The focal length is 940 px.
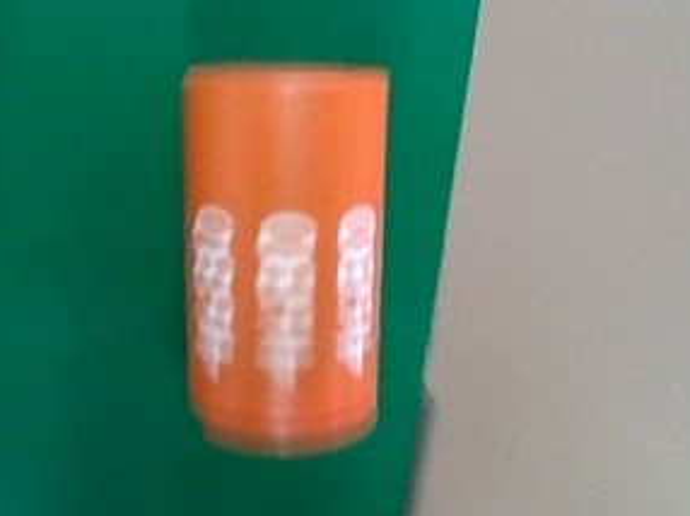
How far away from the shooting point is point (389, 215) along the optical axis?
24.4 centimetres

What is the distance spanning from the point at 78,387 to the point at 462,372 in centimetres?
16.8

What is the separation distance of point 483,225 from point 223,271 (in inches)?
6.28

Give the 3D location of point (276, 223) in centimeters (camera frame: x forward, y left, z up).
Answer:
(19.7, 1.5, 0.7)

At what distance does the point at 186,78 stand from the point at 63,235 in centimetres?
4.7

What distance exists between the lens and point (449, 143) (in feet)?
0.81

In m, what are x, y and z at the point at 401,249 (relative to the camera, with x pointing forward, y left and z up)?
(0.248, -0.014, 0.002)

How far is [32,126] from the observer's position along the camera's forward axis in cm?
20.7

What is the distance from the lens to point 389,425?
0.26 m

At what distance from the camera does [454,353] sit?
351 millimetres

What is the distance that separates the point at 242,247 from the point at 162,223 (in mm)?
34

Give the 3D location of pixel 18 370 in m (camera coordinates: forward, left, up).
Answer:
(0.220, 0.080, -0.027)

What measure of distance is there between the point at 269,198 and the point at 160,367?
0.206ft

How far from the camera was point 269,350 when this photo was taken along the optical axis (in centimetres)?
20.4

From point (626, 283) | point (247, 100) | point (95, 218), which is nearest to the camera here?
point (247, 100)

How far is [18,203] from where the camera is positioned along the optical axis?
0.21 m

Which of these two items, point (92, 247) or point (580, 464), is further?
point (580, 464)

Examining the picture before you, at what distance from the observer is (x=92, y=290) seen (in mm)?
222

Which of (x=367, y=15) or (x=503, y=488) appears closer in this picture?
(x=367, y=15)

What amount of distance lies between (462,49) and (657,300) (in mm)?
182

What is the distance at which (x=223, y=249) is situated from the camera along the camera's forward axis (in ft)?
0.66

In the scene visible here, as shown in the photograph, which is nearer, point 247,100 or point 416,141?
point 247,100

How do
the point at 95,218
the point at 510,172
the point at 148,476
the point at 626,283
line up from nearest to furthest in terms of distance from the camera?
the point at 95,218 → the point at 148,476 → the point at 510,172 → the point at 626,283
